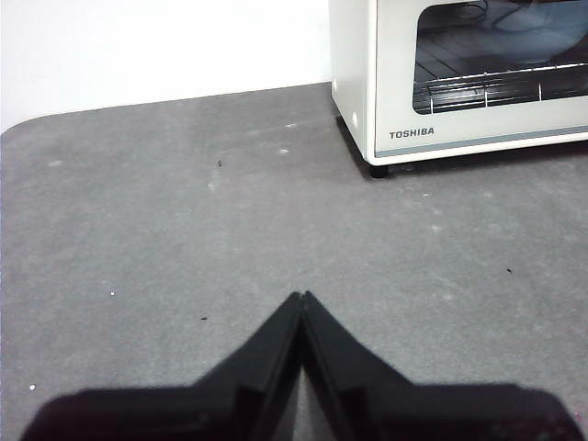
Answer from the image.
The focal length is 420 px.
**Question:** Which of these is closer to the viewer: pixel (4, 141) or pixel (194, 161)?
**Answer:** pixel (194, 161)

**Question:** How distant is pixel (194, 161) from pixel (4, 141) in centimeters? No need to be exact. Just the number.
**Answer:** 32

**Question:** I want to know how far pixel (407, 31) is from the camera. Report lengths in centimeters. No need to be exact. Just the number.
**Answer:** 33

**Question:** Can you see whether pixel (427, 100) or pixel (235, 319) is farther from the camera?
**Answer:** pixel (427, 100)

**Question:** distance from pixel (209, 64) to pixel (427, 100) in centimeters? No need to be exact. Just the number.
**Answer:** 42

**Question:** Find the distance between pixel (548, 172) and the camera. Report lengths in centimeters. No need to be exact. Just the number.
**Answer:** 41

